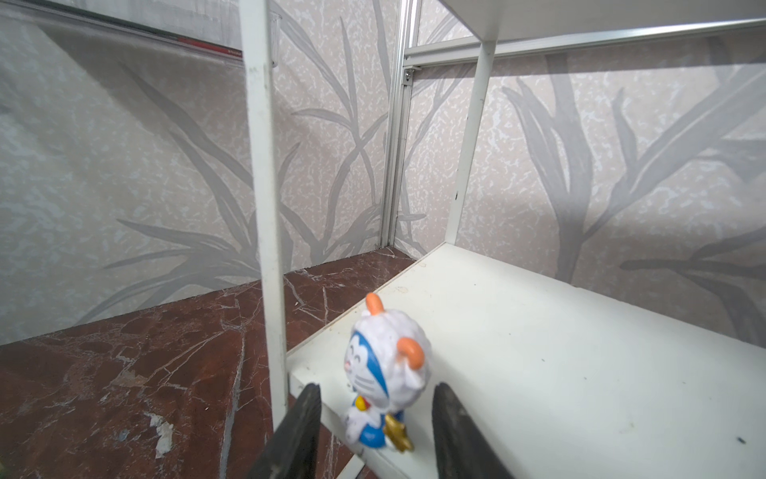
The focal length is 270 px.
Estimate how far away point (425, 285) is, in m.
0.198
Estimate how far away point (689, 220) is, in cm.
31.3
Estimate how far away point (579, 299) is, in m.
0.196
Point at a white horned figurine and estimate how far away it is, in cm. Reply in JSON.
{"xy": [387, 366], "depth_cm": 7.9}
